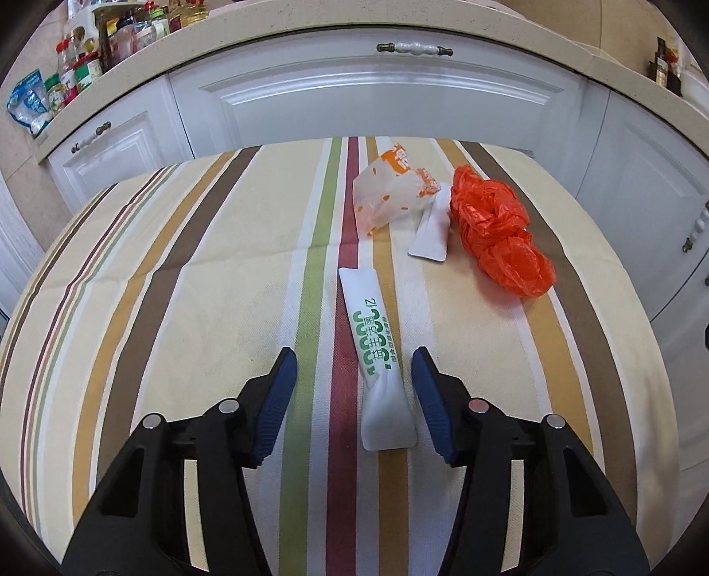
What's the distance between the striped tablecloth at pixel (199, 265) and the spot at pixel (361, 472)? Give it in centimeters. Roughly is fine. About 17 centimeters.
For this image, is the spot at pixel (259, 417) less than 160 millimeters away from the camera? yes
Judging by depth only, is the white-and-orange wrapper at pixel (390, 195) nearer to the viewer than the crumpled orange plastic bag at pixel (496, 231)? no
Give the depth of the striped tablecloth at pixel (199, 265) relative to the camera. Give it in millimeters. I'd say 177 millimeters.
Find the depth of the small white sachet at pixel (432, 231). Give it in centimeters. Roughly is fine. It's 17 centimeters away.
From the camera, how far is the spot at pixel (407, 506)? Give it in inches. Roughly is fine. Somewhere near 3 inches.
